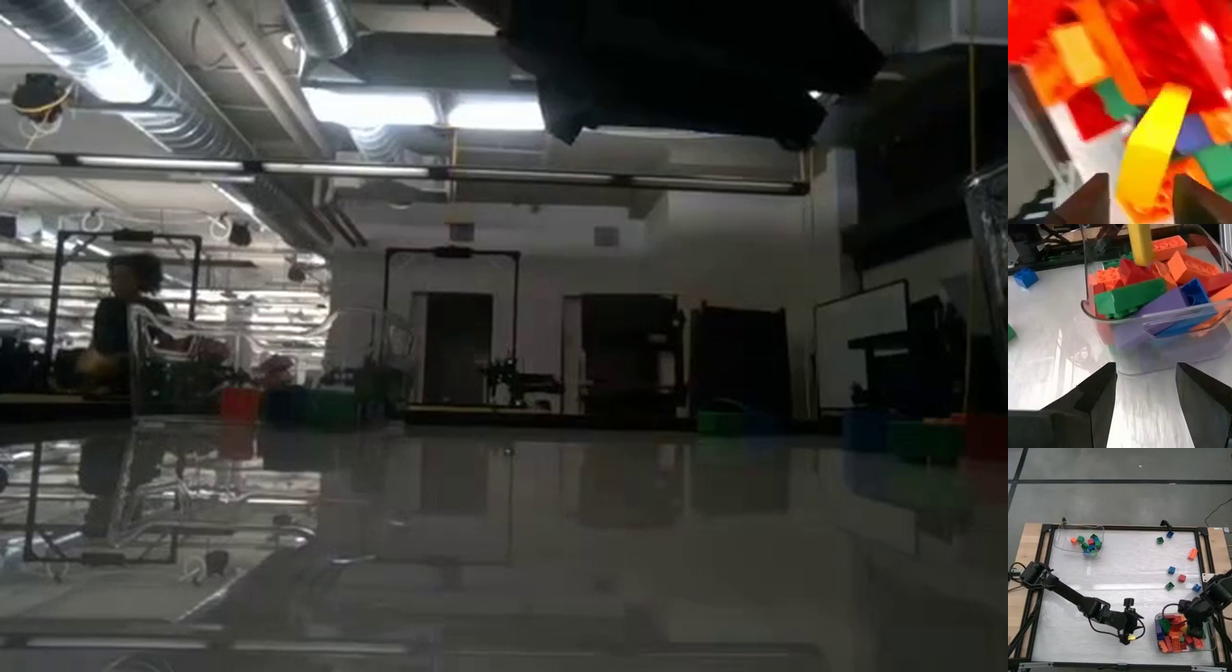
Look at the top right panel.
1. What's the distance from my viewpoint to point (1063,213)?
7.1 centimetres
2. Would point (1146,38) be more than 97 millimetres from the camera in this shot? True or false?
true
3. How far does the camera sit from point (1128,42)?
16.3 centimetres
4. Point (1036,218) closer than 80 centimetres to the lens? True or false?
true
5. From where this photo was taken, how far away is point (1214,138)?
19.0 centimetres
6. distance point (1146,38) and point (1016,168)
152.5 centimetres
